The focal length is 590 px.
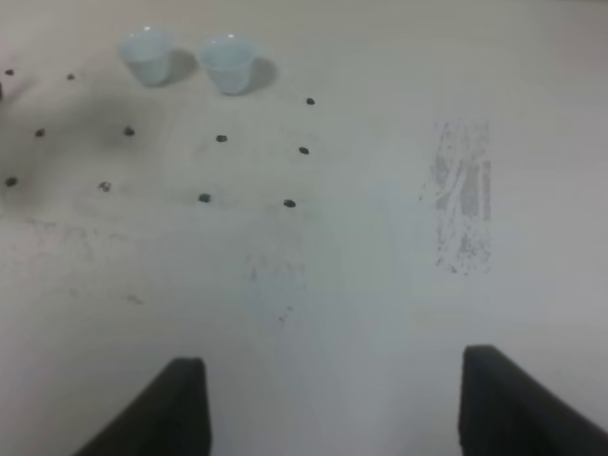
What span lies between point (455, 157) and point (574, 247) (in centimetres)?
12.4

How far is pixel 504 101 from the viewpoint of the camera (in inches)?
22.05

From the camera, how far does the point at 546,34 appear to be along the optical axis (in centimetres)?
62.7

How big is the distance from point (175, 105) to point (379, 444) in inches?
14.63

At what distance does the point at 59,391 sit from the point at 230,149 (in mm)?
247

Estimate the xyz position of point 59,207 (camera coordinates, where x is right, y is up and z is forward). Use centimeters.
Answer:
(-20.3, 1.7, 49.5)

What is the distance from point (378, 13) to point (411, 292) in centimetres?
37.3

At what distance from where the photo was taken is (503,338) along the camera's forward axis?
40.3cm

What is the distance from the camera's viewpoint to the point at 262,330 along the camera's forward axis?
414 millimetres

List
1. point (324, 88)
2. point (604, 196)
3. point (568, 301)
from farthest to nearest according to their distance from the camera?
point (324, 88) > point (604, 196) > point (568, 301)

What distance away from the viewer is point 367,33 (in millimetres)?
641

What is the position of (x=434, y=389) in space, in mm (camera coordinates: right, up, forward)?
(84, -104, 381)

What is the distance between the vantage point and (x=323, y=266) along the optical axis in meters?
0.446

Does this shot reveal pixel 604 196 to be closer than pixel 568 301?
No

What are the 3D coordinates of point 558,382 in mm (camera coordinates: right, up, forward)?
(163, -99, 381)

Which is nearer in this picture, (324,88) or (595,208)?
(595,208)

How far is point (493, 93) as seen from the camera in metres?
0.568

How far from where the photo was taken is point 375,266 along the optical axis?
445mm

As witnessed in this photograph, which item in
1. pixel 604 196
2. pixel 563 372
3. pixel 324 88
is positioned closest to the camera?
pixel 563 372

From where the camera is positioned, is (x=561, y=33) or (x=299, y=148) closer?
(x=299, y=148)

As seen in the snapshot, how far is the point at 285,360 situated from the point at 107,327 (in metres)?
0.130

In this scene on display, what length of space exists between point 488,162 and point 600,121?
119 mm

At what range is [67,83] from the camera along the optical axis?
603mm
